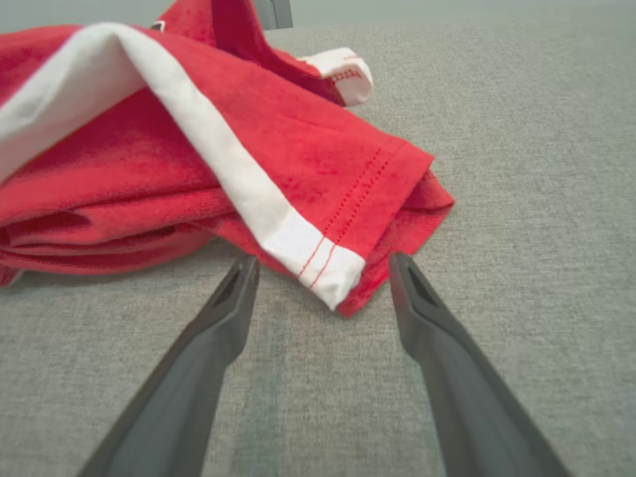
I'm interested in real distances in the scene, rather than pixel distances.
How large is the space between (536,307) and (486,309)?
1.7 centimetres

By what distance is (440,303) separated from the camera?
0.282ft

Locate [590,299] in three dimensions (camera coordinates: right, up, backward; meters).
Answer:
(0.096, -0.022, -0.115)

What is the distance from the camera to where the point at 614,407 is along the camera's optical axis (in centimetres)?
9.6

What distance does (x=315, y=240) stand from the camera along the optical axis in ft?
0.349

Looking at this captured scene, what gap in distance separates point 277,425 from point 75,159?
11.1 centimetres

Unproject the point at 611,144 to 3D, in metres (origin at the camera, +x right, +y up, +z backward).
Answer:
(0.145, 0.046, -0.159)

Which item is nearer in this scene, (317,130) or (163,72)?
(163,72)

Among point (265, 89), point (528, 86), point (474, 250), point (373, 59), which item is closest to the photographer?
point (265, 89)

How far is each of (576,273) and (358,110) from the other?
13.6 cm

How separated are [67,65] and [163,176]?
0.128ft

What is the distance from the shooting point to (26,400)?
0.370 feet

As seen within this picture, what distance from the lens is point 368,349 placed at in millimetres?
112

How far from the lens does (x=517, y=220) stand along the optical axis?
0.448 ft

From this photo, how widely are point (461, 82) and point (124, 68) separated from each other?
0.628ft

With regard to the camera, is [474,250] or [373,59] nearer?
[474,250]

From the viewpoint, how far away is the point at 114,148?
0.107 metres

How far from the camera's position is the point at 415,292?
8.8 centimetres

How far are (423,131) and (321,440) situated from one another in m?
0.153

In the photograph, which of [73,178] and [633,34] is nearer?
[73,178]

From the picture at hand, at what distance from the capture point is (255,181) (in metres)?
0.100

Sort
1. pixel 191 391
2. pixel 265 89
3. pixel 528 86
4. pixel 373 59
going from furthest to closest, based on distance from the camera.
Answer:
1. pixel 373 59
2. pixel 528 86
3. pixel 265 89
4. pixel 191 391

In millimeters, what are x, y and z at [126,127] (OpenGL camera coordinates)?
(-63, 37, -105)
